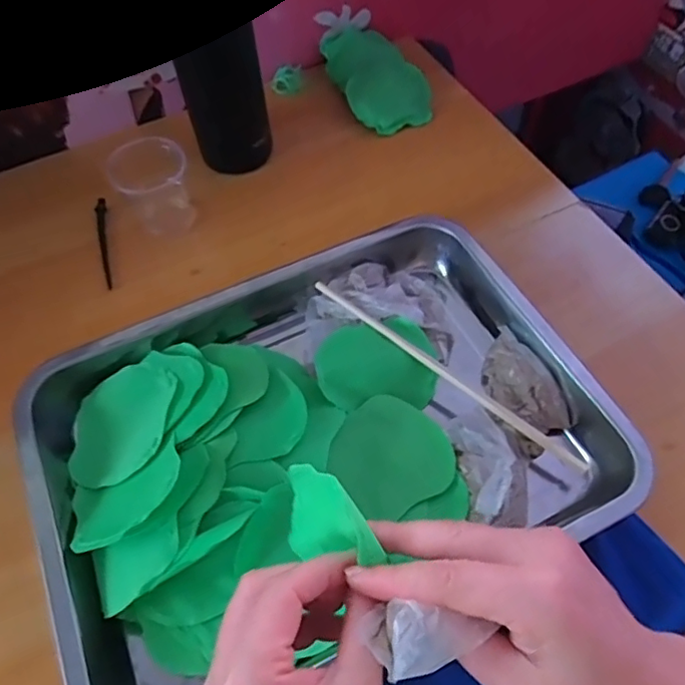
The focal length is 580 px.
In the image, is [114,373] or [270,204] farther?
[270,204]

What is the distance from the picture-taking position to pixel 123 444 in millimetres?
389

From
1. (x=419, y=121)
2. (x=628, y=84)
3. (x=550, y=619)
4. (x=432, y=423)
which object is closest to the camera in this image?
(x=550, y=619)

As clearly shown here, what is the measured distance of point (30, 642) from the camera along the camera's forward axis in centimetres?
35.0

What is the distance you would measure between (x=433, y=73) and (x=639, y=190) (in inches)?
11.03

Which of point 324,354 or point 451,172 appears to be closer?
point 324,354

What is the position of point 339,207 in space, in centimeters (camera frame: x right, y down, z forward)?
(-0.3, -12.8, 54.8)

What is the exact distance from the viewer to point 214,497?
1.133 feet

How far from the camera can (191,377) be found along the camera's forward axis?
0.405 metres

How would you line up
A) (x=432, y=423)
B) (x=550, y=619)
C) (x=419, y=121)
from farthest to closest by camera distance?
(x=419, y=121)
(x=432, y=423)
(x=550, y=619)

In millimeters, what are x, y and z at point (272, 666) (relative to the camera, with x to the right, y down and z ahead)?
(-26, 120, 215)

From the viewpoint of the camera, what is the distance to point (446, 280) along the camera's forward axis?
48.0cm

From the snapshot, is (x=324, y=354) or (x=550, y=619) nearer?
(x=550, y=619)

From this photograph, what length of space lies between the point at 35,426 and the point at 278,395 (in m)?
0.165

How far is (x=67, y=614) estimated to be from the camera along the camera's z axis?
0.318m

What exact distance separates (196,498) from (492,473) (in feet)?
0.610

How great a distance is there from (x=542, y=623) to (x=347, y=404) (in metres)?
0.203

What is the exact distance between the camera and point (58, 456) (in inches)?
15.67

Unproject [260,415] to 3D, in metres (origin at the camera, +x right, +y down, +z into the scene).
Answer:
(-0.054, 0.048, 0.384)

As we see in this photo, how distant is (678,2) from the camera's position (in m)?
1.016

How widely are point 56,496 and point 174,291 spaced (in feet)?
0.646

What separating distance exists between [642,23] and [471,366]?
0.979 metres

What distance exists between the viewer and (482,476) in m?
0.375
